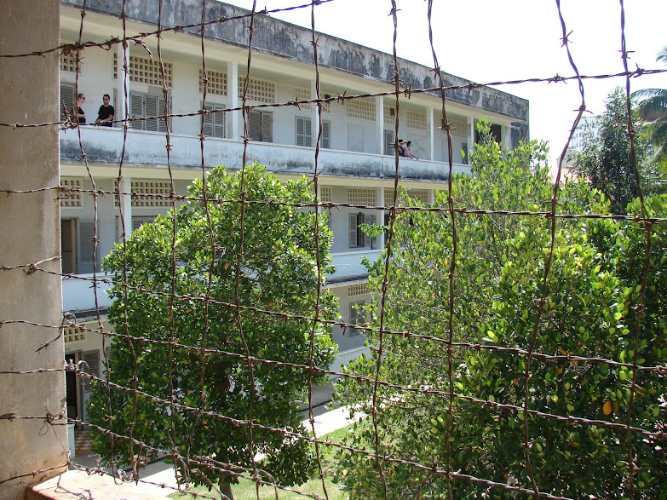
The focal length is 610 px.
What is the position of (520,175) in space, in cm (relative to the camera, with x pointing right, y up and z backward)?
(182, 73, -593)

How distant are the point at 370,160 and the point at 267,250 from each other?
8.64 meters

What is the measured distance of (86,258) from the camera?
35.1 ft

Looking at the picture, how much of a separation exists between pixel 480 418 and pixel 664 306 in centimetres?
126

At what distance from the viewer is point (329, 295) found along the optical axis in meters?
6.12

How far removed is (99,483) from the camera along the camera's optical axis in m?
2.36

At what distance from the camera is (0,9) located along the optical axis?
237 centimetres

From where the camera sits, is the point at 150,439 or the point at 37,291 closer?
the point at 37,291

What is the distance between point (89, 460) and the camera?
920 centimetres

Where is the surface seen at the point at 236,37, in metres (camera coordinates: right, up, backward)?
(-1.73, 3.80, -10.93)

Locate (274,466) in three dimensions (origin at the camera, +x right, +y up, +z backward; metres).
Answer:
(-0.56, -2.07, -5.86)

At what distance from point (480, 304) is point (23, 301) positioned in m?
3.70

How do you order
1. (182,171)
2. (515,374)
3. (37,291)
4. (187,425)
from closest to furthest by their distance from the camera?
(37,291), (515,374), (187,425), (182,171)

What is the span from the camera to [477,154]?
6.19m

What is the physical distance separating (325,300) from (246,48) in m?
6.15

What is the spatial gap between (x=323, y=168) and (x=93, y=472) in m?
10.7

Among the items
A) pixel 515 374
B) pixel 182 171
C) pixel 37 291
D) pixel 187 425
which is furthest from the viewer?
pixel 182 171

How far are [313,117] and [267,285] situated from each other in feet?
30.7

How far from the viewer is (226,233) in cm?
593

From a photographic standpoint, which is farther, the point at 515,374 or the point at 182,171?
the point at 182,171

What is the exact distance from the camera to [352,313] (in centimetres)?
1541

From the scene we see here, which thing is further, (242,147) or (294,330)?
(242,147)

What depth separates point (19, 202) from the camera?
2.37 metres
